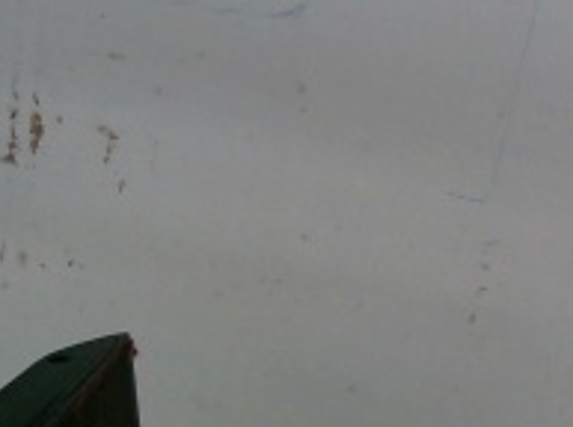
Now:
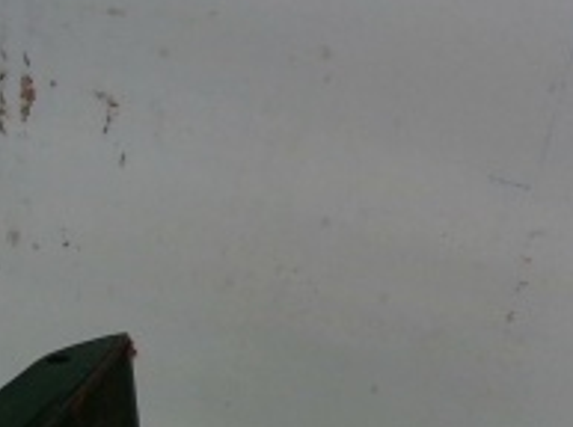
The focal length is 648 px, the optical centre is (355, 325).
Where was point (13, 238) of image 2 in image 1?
[22, 259]
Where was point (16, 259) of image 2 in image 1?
[24, 278]
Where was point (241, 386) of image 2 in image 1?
[231, 390]
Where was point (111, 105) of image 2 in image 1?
[111, 137]
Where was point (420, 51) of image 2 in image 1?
[384, 85]
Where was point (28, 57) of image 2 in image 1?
[37, 97]
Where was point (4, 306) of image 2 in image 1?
[13, 322]
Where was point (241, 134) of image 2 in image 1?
[228, 161]
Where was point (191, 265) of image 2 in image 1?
[184, 279]
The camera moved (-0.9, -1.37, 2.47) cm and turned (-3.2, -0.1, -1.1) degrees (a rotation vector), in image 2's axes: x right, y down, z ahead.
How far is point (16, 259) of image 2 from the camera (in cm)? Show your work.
Match in image 1: (24, 278)
Lens distortion: small
Without the rotation = (24, 278) rotated by (3.2, 0.1, 1.1) degrees = (25, 235)
Shift in y = 235 - 259 = -24 px
Pixels from centre = 235 - 325 = -90 px
Depth = (focal length · move down - pixels from centre · move ahead) / shift = (648 · (-1.37) - (-90) · 2.47) / (-24) = (-887.76 - (-222.3)) / (-24) = -665.46 / (-24) = 27.7 cm
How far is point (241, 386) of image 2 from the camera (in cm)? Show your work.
Match in image 1: (231, 390)
Lens distortion: small
Without the rotation = (231, 390) rotated by (3.2, 0.1, 1.1) degrees = (232, 351)
Shift in y = 351 - 386 = -35 px
Pixels from centre = 351 - 325 = 26 px
Depth = (focal length · move down - pixels from centre · move ahead) / shift = (648 · (-1.37) - 26 · 2.47) / (-35) = (-887.76 - 64.22) / (-35) = -951.98 / (-35) = 27.2 cm
